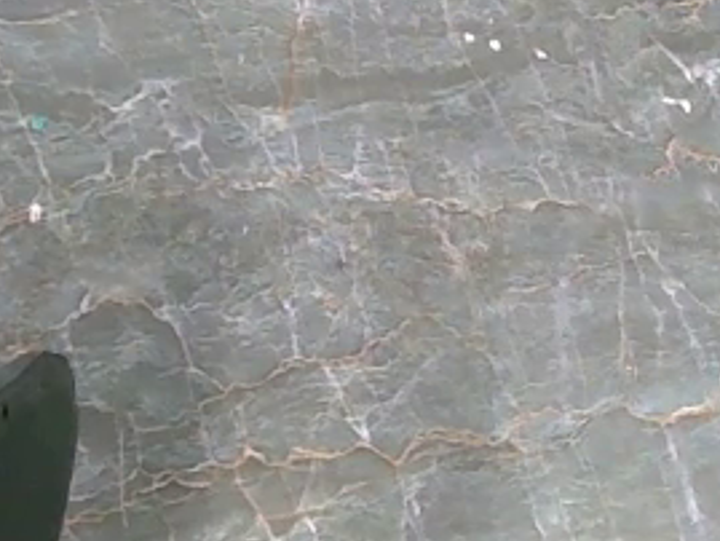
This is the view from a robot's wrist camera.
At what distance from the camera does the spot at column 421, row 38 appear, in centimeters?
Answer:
27.7cm
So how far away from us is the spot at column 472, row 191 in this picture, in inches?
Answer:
10.7in
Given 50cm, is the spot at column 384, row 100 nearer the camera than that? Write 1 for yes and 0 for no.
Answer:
1
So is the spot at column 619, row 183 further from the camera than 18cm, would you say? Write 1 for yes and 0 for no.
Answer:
1
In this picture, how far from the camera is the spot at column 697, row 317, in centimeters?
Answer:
29.3cm
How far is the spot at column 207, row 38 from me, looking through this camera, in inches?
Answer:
9.9in
